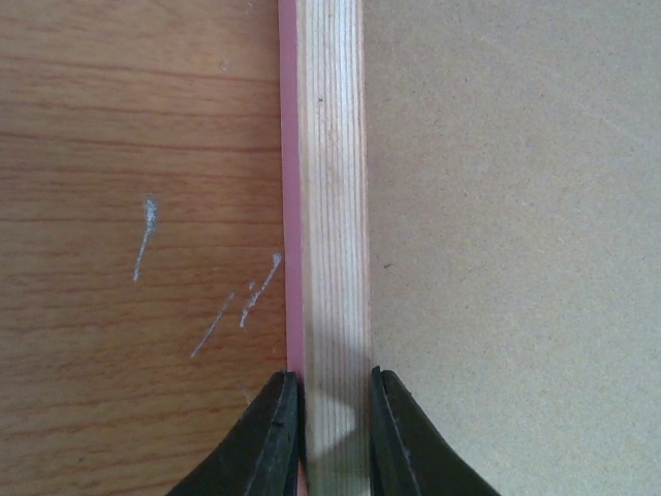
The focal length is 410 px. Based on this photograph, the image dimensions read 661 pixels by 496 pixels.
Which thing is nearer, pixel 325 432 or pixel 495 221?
pixel 325 432

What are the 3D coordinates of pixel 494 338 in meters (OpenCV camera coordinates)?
(0.050, 0.027, 0.120)

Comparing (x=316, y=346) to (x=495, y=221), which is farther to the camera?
(x=495, y=221)

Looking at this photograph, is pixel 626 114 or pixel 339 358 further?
pixel 626 114

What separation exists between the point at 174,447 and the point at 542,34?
159 mm

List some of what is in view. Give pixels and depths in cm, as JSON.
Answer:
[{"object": "orange-brown wood bench", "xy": [124, 124], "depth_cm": 9.3}, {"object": "plain brown backing board", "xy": [516, 248], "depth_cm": 12.3}, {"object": "thin pink strip", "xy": [291, 207], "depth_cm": 9.4}]

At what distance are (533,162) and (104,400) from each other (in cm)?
13.5

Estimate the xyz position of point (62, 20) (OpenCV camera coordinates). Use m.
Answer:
(-0.059, -0.051, 0.089)

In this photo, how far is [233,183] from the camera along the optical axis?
100mm

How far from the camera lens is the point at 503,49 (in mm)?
123

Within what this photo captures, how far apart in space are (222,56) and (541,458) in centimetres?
14.8

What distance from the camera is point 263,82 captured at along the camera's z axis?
0.102m

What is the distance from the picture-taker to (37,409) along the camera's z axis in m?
0.088

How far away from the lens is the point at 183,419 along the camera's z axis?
0.317 feet

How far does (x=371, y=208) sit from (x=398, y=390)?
0.050m

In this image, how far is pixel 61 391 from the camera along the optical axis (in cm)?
8.9

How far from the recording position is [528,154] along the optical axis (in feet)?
0.410

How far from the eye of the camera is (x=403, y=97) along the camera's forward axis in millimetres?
114
